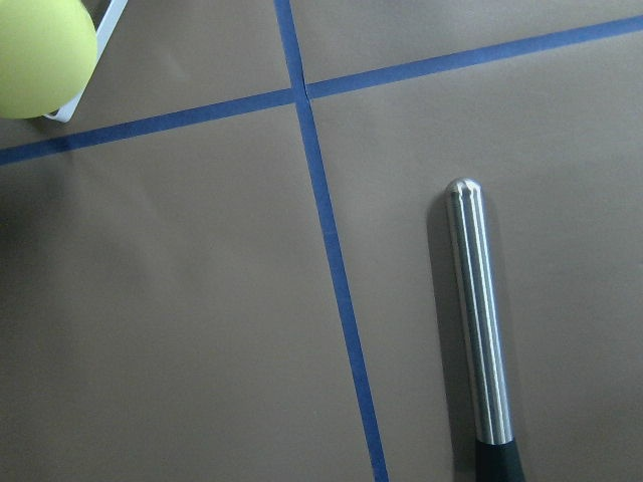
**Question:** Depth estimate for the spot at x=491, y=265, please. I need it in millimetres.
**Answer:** 316mm.

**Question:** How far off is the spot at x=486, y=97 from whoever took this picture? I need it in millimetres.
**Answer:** 309mm.

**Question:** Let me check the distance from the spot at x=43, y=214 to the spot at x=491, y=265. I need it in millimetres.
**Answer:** 302mm.

